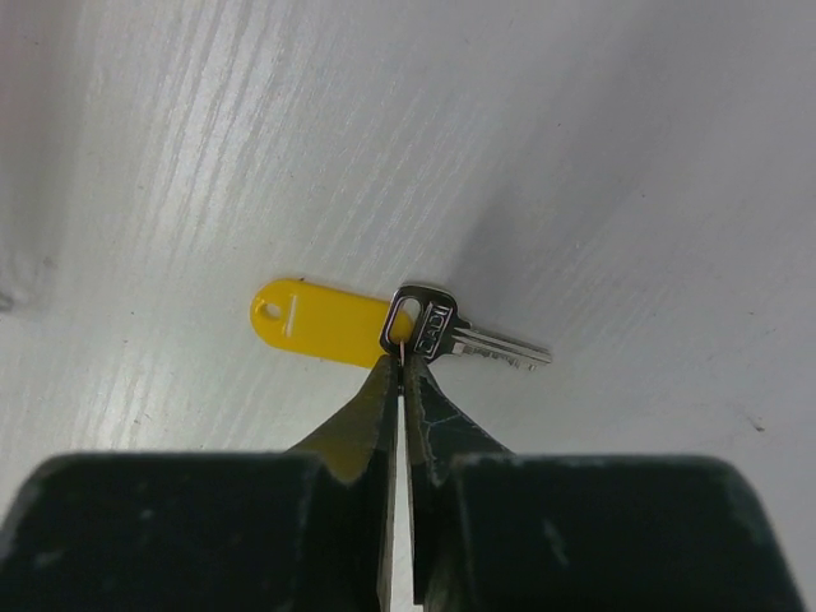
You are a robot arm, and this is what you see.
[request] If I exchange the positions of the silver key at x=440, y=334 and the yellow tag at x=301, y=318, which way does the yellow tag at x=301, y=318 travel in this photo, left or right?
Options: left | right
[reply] right
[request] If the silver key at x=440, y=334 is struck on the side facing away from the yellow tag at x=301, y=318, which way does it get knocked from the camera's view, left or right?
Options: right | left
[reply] left
